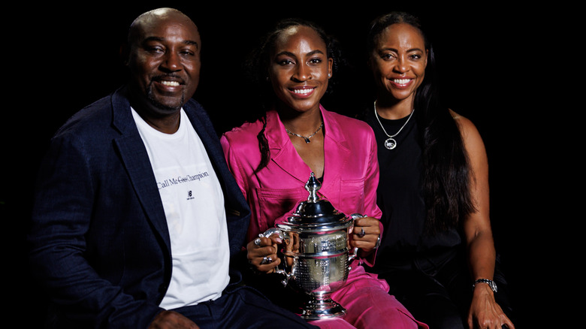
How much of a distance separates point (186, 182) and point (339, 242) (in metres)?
0.58

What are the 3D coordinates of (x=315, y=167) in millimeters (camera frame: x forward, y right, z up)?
(2605, 97, -14)

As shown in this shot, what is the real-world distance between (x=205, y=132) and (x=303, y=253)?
22.5 inches

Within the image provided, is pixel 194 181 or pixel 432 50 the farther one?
pixel 432 50

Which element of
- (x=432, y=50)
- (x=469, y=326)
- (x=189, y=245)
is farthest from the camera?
(x=432, y=50)

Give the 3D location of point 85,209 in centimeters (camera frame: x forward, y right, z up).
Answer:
(183, -62, -13)

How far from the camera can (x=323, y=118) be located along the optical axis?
8.88 ft

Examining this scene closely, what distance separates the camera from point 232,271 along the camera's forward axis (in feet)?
7.52

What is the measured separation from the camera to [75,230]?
1.81 meters

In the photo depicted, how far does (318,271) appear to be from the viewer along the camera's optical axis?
86.6 inches

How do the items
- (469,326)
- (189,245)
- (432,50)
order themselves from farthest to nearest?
(432,50)
(469,326)
(189,245)

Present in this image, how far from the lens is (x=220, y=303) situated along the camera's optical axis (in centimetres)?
212

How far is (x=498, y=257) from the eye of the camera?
2.97m

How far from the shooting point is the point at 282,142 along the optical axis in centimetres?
256

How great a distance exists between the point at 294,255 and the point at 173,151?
22.4 inches

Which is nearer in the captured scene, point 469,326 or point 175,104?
point 175,104

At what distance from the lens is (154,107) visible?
2.05 meters

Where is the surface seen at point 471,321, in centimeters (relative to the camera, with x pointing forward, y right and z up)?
(252, 73, -64)

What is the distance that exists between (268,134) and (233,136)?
149 millimetres

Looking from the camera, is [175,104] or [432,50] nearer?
[175,104]

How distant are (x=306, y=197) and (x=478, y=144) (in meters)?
0.91

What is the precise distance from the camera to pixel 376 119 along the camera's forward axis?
9.73 feet

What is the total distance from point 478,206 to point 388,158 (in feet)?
1.55
